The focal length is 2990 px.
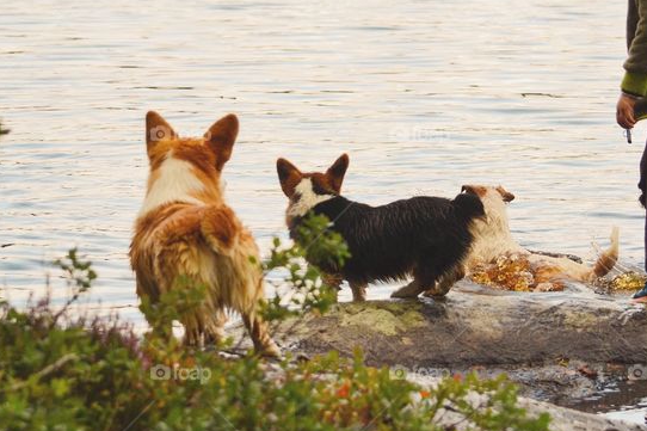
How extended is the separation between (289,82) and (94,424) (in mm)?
25777

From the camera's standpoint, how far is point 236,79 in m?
35.2

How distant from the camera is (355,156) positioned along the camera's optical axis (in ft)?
87.7

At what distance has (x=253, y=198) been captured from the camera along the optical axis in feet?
78.3

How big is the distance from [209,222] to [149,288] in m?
0.76

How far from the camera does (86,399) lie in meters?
9.44

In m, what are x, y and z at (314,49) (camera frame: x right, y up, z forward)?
(-0.12, 2.21, 39.92)

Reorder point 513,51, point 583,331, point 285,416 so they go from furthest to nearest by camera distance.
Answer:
1. point 513,51
2. point 583,331
3. point 285,416

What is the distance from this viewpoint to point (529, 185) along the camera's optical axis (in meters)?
25.3

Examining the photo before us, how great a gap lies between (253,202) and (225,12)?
77.6 feet

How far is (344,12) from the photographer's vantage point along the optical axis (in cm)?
4680

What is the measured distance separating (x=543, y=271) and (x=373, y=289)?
1.52 m

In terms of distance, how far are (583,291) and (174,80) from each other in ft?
57.0

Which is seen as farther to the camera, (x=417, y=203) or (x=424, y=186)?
(x=424, y=186)

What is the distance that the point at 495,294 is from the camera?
56.6 feet

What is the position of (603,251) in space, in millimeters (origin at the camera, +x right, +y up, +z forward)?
(1897, -243, 20249)

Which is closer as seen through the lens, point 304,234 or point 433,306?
point 304,234

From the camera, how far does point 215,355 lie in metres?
10.1

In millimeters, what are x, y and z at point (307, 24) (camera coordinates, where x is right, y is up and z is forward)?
(-241, 2852, 44661)

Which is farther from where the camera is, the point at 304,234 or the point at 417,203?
the point at 417,203

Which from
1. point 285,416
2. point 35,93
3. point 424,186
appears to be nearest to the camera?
point 285,416

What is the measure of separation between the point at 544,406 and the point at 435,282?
3.65m

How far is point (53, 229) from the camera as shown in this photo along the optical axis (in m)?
22.1
